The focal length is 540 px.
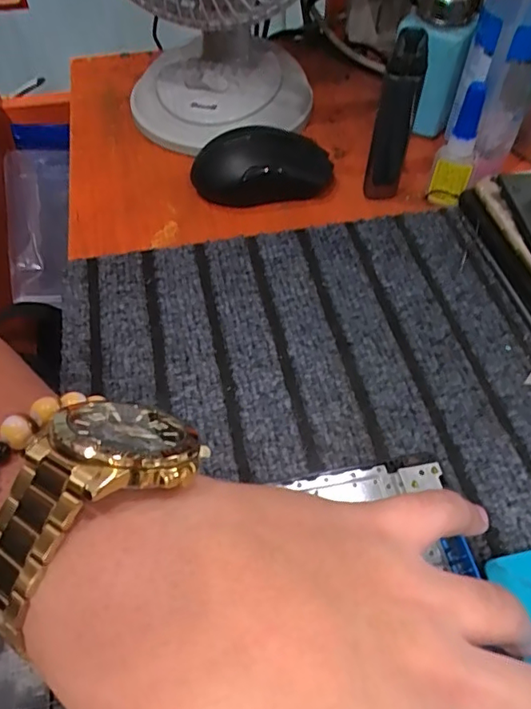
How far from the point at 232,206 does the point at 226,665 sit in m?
0.34

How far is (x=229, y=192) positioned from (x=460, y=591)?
1.013ft

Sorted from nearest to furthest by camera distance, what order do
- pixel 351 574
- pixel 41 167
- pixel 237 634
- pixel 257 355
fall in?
pixel 237 634, pixel 351 574, pixel 257 355, pixel 41 167

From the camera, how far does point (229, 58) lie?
48.7cm

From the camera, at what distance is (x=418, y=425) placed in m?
0.29

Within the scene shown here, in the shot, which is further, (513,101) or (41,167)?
(41,167)

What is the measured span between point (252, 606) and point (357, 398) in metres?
0.18

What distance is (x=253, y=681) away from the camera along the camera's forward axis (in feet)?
0.41

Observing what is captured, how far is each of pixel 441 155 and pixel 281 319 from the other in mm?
175

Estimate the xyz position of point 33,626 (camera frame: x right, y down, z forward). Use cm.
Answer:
(-5.5, 6.4, 12.8)

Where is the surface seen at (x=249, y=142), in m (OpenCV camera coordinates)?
(-0.012, -0.155, 0.397)

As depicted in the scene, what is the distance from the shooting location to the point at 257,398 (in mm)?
299

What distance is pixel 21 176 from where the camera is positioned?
54.9 cm

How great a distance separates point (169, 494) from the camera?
144 millimetres

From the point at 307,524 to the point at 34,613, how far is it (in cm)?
7.4

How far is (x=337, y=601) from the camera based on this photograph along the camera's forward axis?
141mm

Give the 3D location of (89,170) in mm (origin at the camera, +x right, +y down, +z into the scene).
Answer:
(-148, -155, 459)

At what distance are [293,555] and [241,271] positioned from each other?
0.24m

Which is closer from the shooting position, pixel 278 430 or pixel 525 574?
pixel 525 574

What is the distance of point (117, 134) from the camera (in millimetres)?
483

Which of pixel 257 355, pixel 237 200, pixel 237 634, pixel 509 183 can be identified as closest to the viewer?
pixel 237 634

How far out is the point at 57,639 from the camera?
0.12 meters
